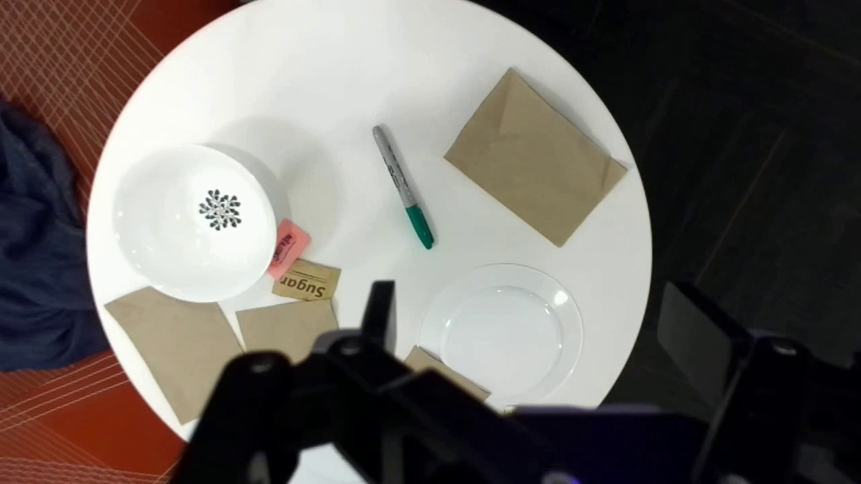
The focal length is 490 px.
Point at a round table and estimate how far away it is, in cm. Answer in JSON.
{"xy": [323, 74], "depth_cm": 47.5}
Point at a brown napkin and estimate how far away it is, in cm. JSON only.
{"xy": [534, 158], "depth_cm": 50.2}
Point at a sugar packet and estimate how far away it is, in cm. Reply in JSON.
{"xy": [308, 281], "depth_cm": 53.0}
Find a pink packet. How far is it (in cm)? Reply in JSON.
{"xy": [290, 248], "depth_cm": 52.0}
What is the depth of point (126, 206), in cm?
45.3
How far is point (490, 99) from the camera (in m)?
0.48
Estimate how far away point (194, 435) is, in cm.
8.8
